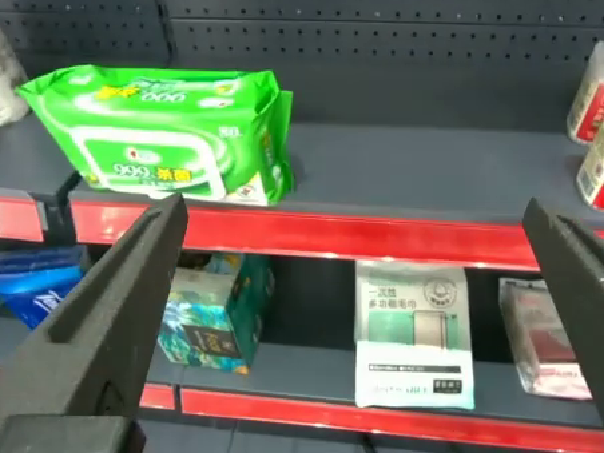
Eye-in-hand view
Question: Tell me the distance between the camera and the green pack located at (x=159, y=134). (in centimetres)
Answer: 33.1

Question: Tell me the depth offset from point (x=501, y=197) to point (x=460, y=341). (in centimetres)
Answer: 26.0

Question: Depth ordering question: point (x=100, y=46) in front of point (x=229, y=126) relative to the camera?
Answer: No

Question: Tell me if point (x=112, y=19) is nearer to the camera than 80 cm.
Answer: Yes

